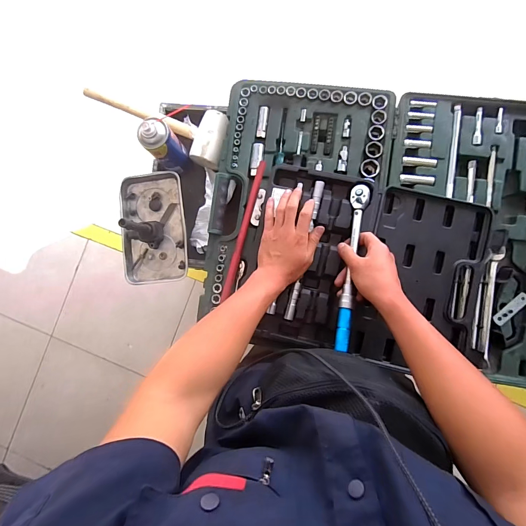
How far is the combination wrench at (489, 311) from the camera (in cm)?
59.5
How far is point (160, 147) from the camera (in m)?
0.62
